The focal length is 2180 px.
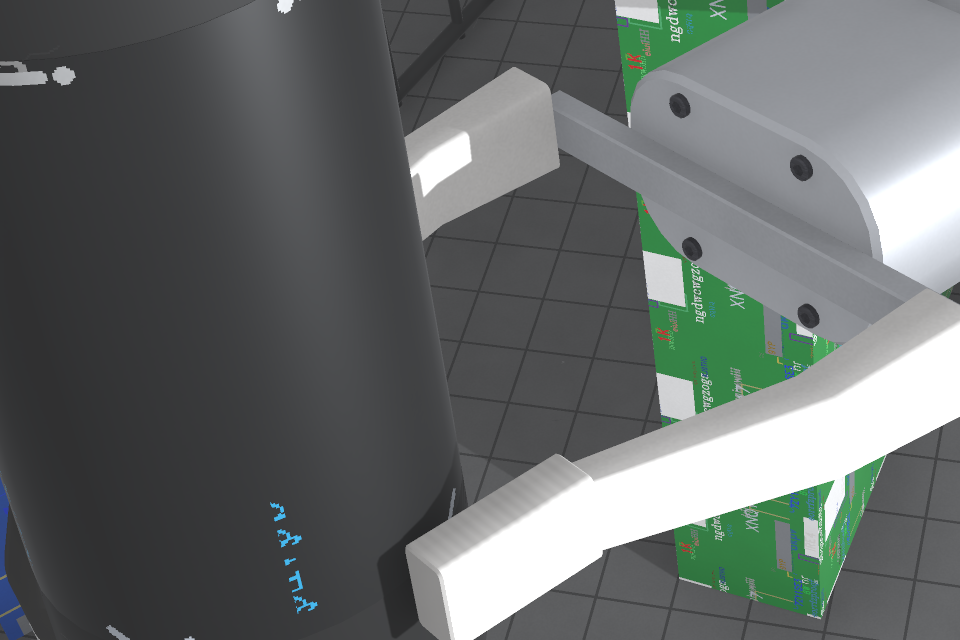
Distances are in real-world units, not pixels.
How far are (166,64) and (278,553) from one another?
0.087 meters

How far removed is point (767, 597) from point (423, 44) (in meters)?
0.350

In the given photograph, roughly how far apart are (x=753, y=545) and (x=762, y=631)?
3.7 cm

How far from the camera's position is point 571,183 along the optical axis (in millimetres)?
940

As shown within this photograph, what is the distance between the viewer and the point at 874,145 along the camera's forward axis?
40.5 centimetres

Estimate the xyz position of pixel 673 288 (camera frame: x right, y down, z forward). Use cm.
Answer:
(6.0, -1.0, 67.4)

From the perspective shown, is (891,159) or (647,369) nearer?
(891,159)

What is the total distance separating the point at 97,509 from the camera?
333mm

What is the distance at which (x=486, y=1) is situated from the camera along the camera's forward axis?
101.6 cm

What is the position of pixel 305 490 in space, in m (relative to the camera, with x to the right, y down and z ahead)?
(-0.027, 0.026, 0.334)

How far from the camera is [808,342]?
0.666 meters

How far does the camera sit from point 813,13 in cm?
44.2

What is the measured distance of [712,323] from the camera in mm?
679

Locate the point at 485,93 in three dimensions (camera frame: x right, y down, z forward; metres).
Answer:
(0.001, -0.048, 0.459)

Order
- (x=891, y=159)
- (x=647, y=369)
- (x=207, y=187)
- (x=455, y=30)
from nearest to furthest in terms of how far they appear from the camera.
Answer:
1. (x=207, y=187)
2. (x=891, y=159)
3. (x=647, y=369)
4. (x=455, y=30)

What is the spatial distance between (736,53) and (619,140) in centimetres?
3.1

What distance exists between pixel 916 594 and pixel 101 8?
55.7cm

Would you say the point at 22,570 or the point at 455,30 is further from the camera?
the point at 455,30

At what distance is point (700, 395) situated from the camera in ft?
2.325

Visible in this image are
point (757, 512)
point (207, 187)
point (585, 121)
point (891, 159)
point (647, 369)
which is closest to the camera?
point (207, 187)

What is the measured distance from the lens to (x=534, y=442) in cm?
84.8

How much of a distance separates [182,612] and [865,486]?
0.491 m
